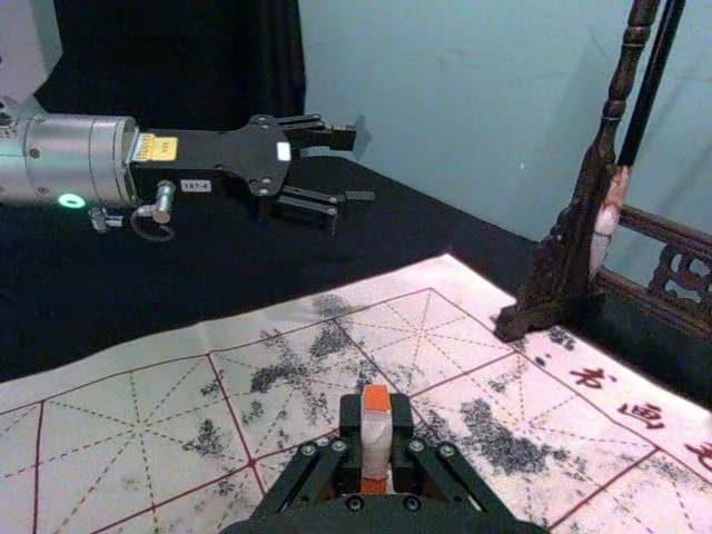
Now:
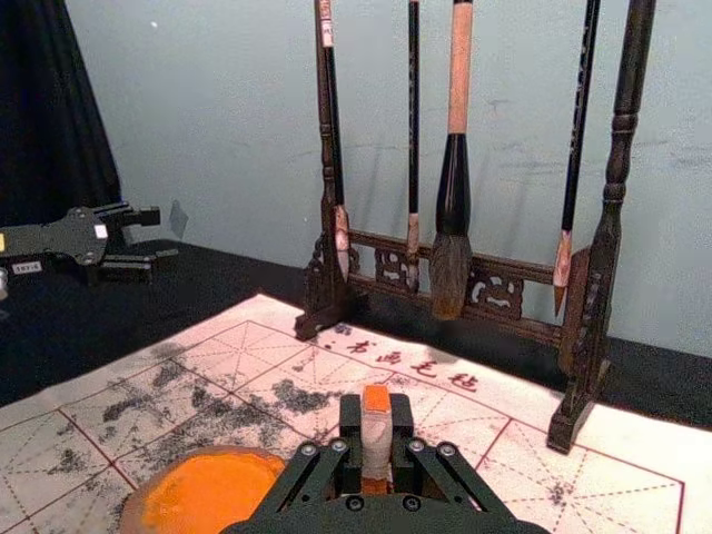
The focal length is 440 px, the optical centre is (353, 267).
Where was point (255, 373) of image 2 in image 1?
[438, 376]
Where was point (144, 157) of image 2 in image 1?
[336, 60]
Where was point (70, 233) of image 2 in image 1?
[248, 148]
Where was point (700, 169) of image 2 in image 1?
out of view
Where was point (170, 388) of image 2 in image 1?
[330, 365]
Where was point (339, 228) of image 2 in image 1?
[612, 201]
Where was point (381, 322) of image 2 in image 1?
[619, 340]
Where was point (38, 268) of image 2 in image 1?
[207, 189]
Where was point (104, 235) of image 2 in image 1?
[286, 157]
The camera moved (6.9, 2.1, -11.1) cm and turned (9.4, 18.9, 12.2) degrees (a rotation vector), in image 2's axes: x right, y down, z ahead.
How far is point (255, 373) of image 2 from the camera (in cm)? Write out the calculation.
In image 1: (438, 376)
Lens distortion: small
Without the rotation = (438, 376) rotated by (-9.4, -18.9, -12.2) degrees = (323, 448)
Disparity in y = 448 − 373 = 75 px
Pixels from centre = 448 − 267 = 181 px
Depth = (focal length × move down − pixels from centre × move ahead) / disparity = (440 × 2.1 − 181 × (-11.1)) / 75 = (924 − (-2009.1)) / 75 = 2933.1 / 75 = 39.1 cm
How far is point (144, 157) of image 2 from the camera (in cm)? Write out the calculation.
In image 1: (336, 60)
Lens distortion: small
Without the rotation = (336, 60) rotated by (-9.4, -18.9, -12.2) degrees = (151, 153)
Disparity in x = 151 − 144 = 7 px, too small to triangulate
Depth by eye ≈ 82.7 cm
